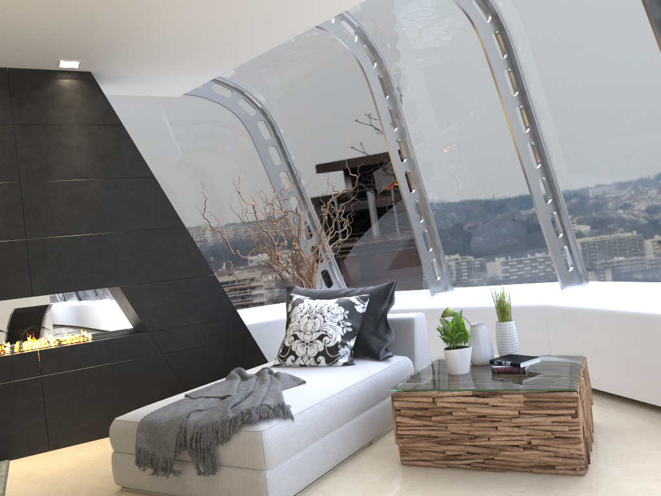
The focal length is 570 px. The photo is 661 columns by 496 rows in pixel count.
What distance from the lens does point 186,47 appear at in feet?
14.3

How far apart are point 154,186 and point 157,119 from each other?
1275 millimetres

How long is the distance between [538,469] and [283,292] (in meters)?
3.80

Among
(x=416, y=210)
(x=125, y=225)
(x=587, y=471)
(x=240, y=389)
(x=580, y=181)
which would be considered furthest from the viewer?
(x=416, y=210)

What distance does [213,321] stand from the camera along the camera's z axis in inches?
194

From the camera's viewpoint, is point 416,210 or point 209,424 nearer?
point 209,424

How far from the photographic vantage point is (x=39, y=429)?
425cm

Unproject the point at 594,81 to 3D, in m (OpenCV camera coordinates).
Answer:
(1.78, -1.12, 3.85)

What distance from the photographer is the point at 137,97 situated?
567 centimetres

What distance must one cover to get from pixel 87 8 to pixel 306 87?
255cm

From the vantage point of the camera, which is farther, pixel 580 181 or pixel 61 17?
pixel 580 181

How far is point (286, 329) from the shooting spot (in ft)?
14.0

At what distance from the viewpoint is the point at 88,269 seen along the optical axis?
4.49m

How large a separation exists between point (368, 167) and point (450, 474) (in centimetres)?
341

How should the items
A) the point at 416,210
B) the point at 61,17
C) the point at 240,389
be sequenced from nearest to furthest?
the point at 240,389 → the point at 61,17 → the point at 416,210

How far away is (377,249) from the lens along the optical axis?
604cm

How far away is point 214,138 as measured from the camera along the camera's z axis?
6017 millimetres

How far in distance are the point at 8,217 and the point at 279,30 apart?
2.45m

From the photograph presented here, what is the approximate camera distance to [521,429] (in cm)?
285

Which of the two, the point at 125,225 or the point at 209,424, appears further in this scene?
the point at 125,225

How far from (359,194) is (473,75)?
1.72m

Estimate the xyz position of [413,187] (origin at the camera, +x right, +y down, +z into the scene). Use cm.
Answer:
(78, -57, 541)

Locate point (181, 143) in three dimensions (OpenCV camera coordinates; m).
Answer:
(-1.52, -1.07, 5.85)
